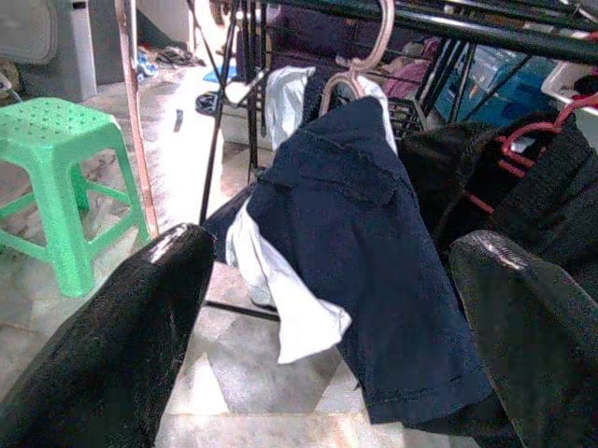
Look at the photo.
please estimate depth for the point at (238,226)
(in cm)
34.1 centimetres
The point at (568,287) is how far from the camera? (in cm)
6.8 centimetres
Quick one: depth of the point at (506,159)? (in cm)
37.4 centimetres
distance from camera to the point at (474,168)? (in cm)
37.5 centimetres
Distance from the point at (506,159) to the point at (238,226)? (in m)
0.269 metres
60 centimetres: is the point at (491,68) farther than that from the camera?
yes
